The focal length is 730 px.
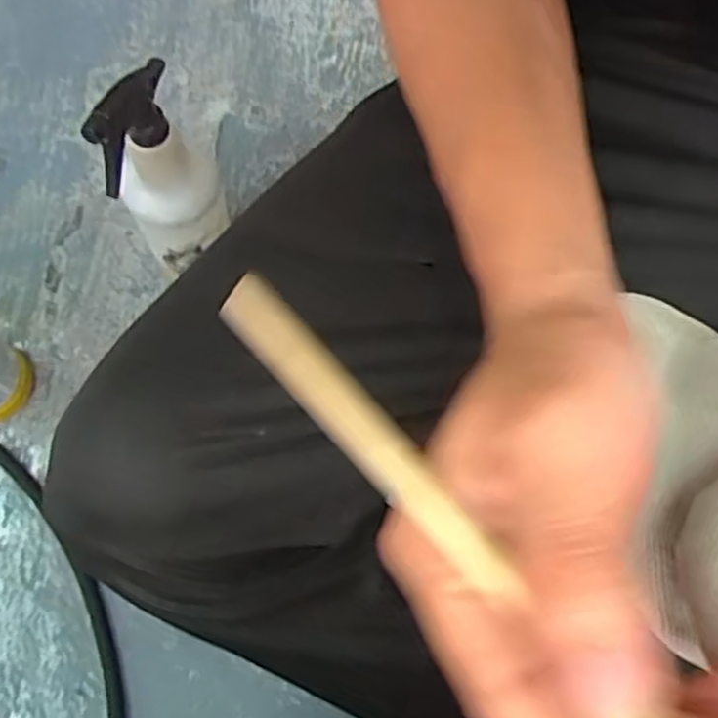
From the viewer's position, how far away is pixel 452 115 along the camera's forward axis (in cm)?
30.1

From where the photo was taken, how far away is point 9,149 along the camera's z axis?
822 mm

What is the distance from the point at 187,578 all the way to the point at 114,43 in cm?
72.9

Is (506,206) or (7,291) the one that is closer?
(506,206)

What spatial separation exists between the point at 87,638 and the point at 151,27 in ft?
2.186

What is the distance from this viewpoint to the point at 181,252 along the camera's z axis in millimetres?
681

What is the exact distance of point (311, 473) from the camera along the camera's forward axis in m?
0.335

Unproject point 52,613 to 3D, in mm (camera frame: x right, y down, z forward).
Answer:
(-286, 238, 664)

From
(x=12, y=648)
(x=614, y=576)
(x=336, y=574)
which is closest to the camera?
(x=614, y=576)

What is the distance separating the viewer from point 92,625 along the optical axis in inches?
26.17

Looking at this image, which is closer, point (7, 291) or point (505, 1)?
point (505, 1)

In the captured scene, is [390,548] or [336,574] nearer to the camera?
[390,548]

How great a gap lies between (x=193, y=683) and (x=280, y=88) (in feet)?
2.070

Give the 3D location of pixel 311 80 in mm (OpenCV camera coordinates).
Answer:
(-53, -308, 854)

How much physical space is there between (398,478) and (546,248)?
99 mm

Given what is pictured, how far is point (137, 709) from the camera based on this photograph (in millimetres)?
642

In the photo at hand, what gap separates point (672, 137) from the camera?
0.395 meters

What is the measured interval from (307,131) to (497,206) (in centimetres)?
61.4

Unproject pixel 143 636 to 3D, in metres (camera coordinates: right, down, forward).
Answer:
(-0.202, 0.260, 0.664)

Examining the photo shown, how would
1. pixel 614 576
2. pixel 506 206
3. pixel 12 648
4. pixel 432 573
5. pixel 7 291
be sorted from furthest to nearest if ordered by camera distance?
pixel 7 291 > pixel 12 648 > pixel 506 206 > pixel 432 573 > pixel 614 576

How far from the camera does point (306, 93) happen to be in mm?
849

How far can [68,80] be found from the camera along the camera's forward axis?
84.7cm

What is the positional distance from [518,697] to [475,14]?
0.269 m
